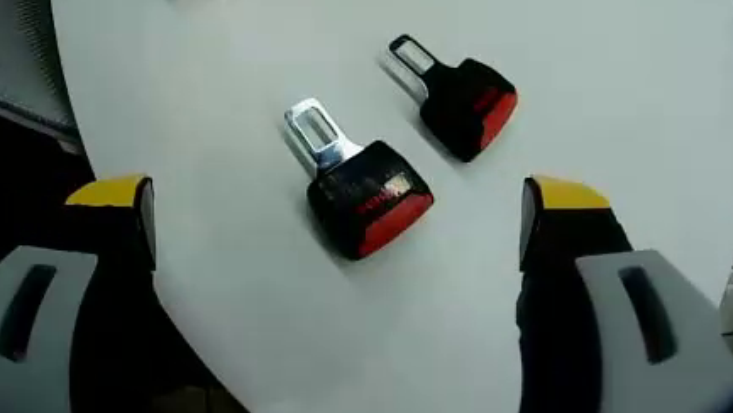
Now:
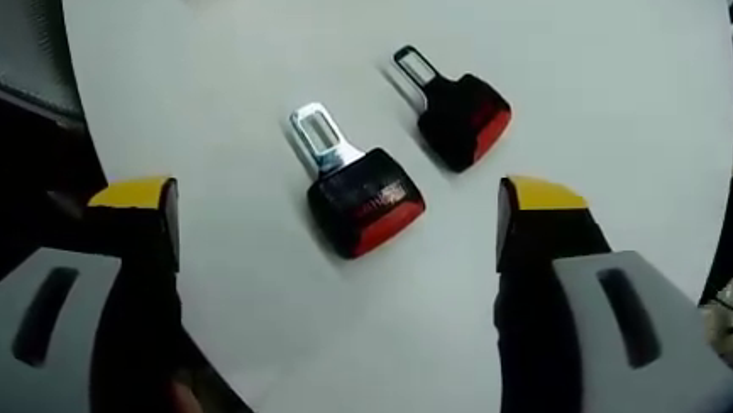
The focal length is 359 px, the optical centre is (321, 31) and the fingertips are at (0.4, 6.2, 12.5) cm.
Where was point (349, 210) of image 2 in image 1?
[351, 207]
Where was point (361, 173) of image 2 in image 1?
[362, 168]
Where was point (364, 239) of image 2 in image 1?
[369, 237]
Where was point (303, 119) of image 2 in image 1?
[299, 116]
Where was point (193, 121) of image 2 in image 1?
[186, 123]
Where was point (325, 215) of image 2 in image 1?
[327, 214]
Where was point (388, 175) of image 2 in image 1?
[391, 168]
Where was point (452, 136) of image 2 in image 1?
[457, 124]
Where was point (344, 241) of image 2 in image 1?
[348, 240]
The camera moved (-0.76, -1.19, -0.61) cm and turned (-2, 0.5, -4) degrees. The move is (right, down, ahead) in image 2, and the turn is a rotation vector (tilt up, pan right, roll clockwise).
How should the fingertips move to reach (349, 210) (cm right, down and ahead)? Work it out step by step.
In image 1: (351, 207)
Lens distortion: too large to triangulate
Depth ≈ 16.4 cm
Right of the camera ≈ 1.4 cm
Down from the camera ≈ 9.0 cm
Offset = (right, down, depth) - fingertips = (1.4, 9.0, 16.4) - (0.4, 6.2, 12.5) = (1.0, 2.8, 3.9) cm
Is that point where the fingertips would close? no
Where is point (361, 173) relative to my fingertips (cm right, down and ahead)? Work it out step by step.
In image 1: (362, 168)
Lens distortion: too large to triangulate
Depth ≈ 17.8 cm
Right of the camera ≈ 2.1 cm
Down from the camera ≈ 7.5 cm
Offset = (right, down, depth) - fingertips = (2.1, 7.5, 17.8) - (0.4, 6.2, 12.5) = (1.7, 1.3, 5.3) cm
Is that point where the fingertips would close? no
